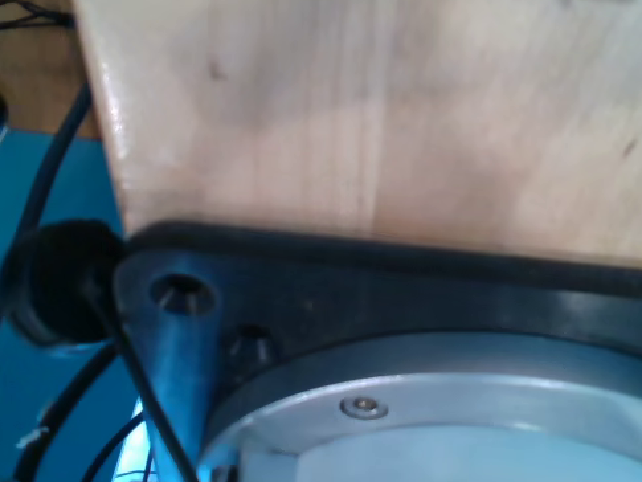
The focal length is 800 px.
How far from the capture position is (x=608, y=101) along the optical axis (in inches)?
4.39

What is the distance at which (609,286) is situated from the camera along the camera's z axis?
5.26 inches

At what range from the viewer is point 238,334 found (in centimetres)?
15.4

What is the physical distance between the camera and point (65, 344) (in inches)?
6.11

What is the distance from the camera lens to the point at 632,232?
0.129 metres

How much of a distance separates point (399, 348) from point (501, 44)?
5.4 centimetres

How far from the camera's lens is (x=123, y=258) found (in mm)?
143

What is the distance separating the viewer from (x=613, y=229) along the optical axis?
13.0 centimetres

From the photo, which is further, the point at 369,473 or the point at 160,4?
the point at 369,473

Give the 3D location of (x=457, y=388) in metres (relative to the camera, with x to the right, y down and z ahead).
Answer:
(0.023, 0.025, 0.137)

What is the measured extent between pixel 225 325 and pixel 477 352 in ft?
0.156

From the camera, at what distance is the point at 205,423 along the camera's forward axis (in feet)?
0.517

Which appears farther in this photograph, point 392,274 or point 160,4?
point 392,274

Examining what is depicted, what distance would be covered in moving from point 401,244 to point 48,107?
4.277ft

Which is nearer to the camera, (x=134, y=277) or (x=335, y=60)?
(x=335, y=60)

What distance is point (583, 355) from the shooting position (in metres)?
0.134

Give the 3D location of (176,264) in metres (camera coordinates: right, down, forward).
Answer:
(-0.025, 0.004, 0.141)

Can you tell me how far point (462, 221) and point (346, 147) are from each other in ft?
0.079

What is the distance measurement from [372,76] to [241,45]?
0.019 meters

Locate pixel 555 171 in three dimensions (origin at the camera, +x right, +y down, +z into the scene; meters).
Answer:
(0.035, -0.010, 0.122)
